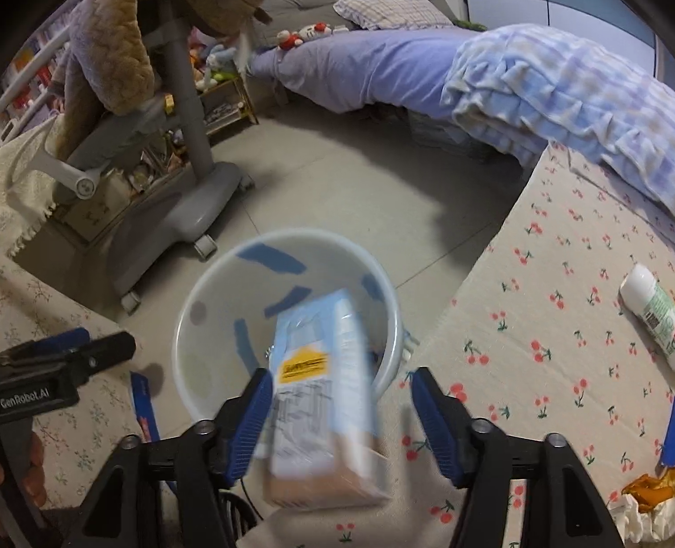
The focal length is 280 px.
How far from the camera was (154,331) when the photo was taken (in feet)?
2.032

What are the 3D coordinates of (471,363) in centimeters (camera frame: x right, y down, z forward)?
(7.8, 5.1, 14.1)

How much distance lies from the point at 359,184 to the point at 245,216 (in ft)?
1.153

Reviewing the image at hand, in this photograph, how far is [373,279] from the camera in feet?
0.664

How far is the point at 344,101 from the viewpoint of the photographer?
2.681 ft

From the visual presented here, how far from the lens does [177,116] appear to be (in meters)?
0.610

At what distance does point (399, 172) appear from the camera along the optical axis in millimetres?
773

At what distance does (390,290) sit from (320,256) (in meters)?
0.085

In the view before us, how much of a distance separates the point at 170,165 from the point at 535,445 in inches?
64.10

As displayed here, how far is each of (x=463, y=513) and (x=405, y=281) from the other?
525 millimetres

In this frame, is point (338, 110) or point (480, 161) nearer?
point (480, 161)

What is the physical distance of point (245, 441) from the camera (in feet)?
0.236

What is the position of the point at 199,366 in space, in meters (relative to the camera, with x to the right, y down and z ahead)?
(-0.121, 0.077, 0.208)

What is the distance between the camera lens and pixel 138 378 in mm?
503

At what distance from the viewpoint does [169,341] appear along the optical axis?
0.589 metres

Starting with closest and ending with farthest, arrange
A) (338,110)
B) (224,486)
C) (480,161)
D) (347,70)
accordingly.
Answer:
(224,486) → (347,70) → (480,161) → (338,110)

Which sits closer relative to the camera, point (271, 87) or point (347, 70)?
point (347, 70)

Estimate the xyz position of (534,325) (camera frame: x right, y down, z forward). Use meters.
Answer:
(0.128, 0.030, 0.143)

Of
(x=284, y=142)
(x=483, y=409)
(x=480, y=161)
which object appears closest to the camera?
(x=483, y=409)

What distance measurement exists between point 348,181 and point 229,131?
1.072 m

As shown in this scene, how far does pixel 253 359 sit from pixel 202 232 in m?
0.531

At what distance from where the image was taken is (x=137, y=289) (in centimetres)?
74.3

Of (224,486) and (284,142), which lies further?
(284,142)
